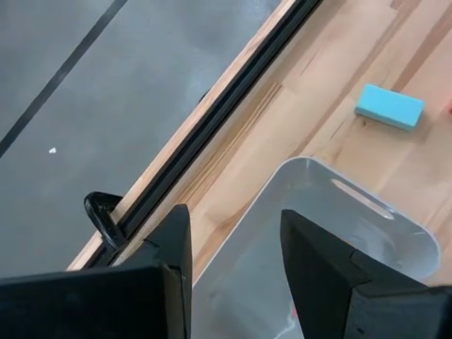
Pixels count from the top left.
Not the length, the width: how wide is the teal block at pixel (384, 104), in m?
It measures about 0.033 meters.
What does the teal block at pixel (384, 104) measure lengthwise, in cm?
Looks like 6.0 centimeters.
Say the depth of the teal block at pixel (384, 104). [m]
The camera is 0.315 meters from the teal block at pixel (384, 104).
